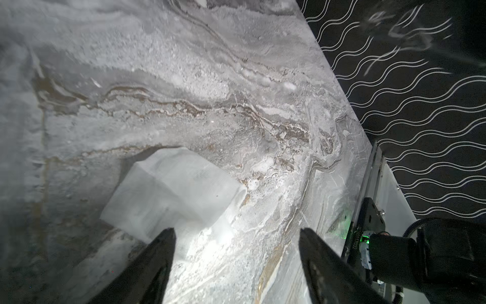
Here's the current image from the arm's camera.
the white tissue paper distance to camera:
14.7 cm.
